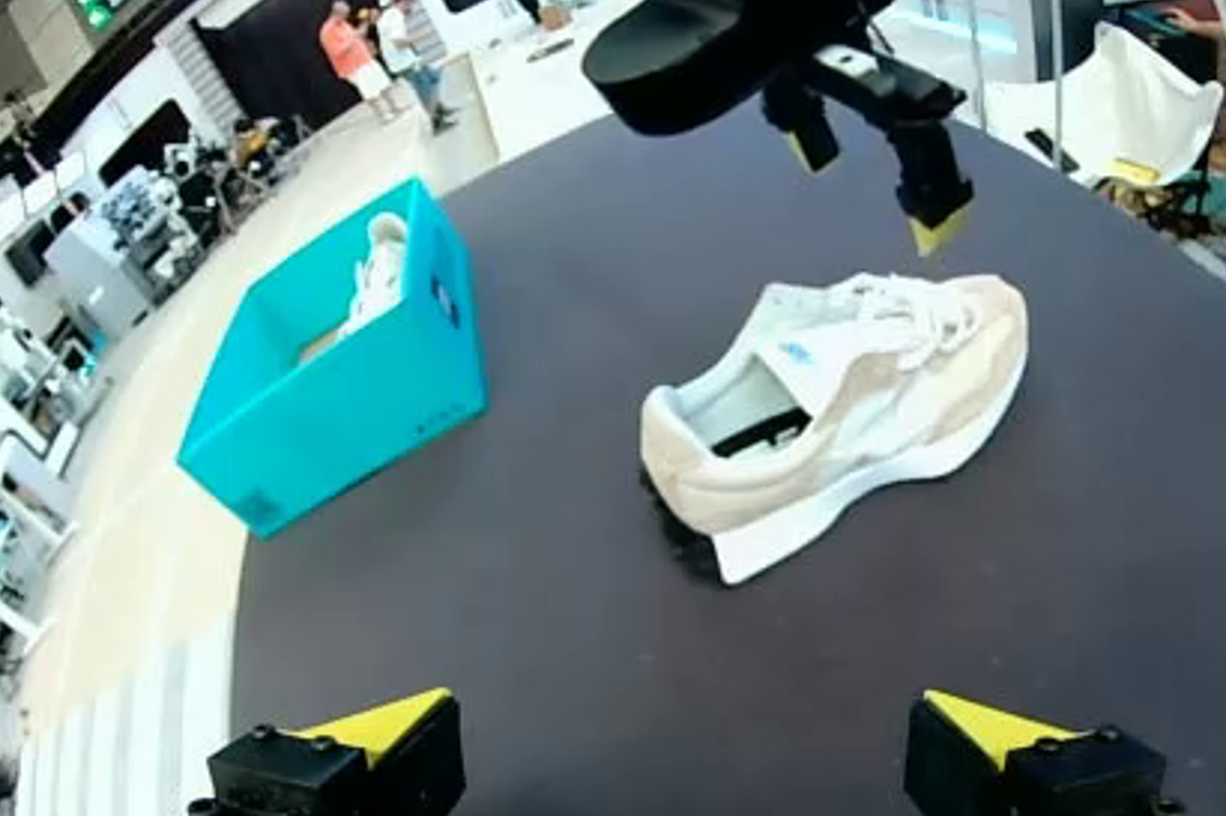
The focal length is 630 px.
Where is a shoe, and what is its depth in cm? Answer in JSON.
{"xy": [844, 408], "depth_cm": 32.8}
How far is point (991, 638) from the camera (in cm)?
31.3
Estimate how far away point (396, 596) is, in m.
0.460
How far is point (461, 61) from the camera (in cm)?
586.0
